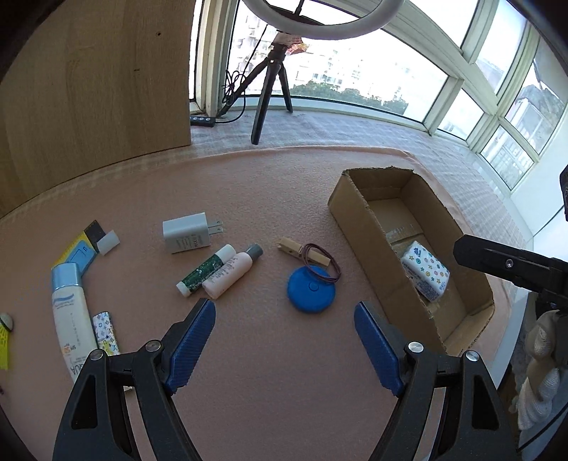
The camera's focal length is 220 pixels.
The width across the blue disc works out to 4.9 cm.
Between the blue disc at column 310, row 293 and the small pink bottle at column 237, row 266, the distance is 7.6 cm.
The depth of the small pink bottle is 20.7 cm.
Seen from the camera, the blue disc lies at a depth of 21.1 cm.
